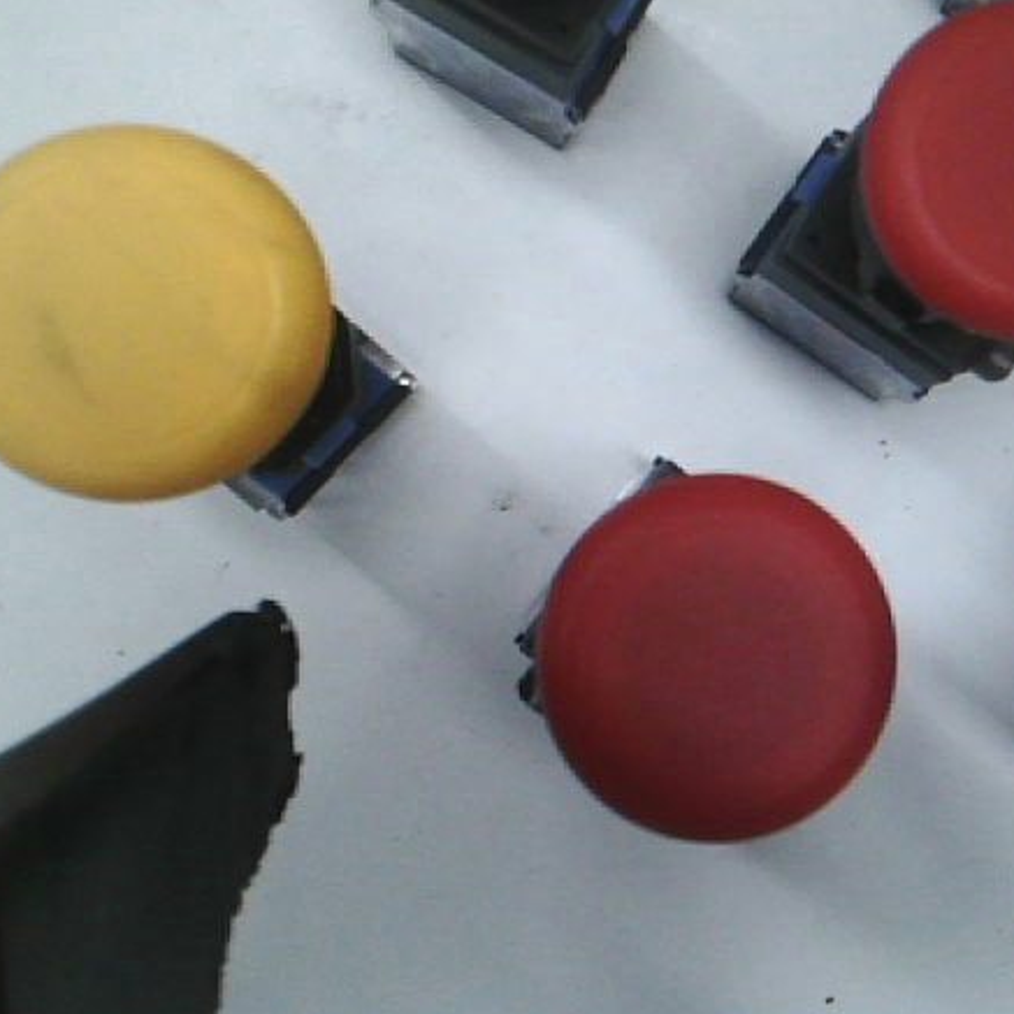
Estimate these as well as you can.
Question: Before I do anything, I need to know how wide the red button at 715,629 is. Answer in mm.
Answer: I'd put it at 38mm.

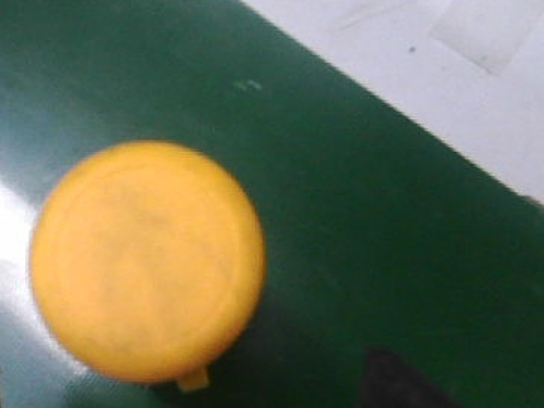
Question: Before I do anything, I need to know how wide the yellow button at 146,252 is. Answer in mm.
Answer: I'd put it at 39mm.

